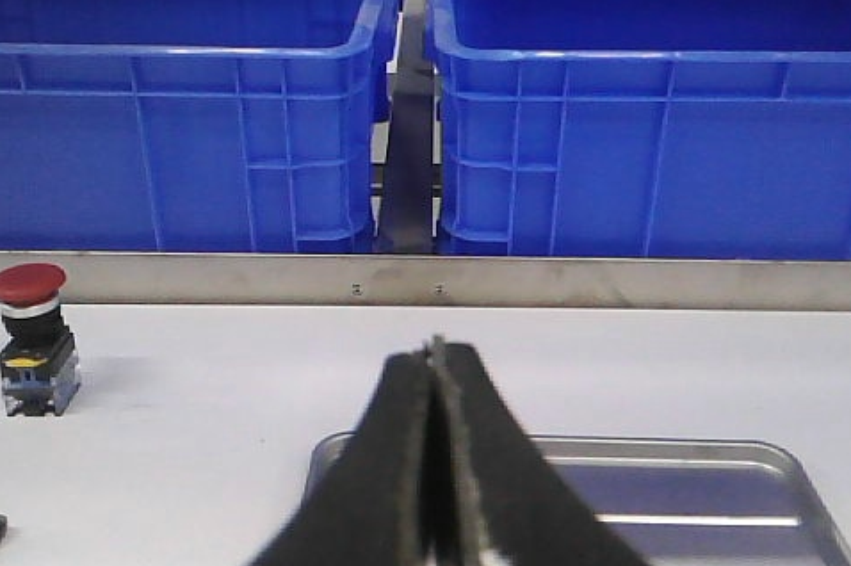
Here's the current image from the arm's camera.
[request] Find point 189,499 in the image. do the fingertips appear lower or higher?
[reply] Higher
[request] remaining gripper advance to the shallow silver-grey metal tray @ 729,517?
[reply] Roughly 8.7 in
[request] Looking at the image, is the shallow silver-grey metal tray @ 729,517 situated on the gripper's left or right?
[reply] Right
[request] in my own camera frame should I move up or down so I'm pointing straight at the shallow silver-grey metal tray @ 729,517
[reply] Down
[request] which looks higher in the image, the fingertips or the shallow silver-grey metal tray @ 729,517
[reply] The fingertips
